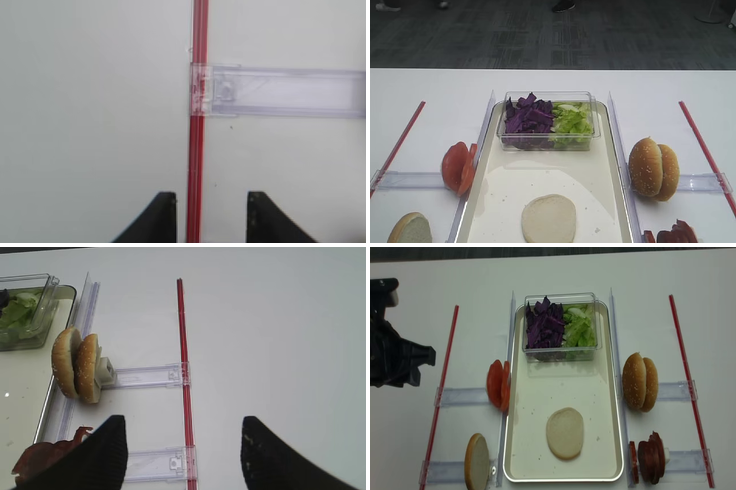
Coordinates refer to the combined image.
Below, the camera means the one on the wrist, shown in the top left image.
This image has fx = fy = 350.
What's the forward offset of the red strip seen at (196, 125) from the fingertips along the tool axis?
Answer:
Close to 14.4 cm.
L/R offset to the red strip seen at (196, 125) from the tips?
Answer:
Approximately 1.0 cm left.
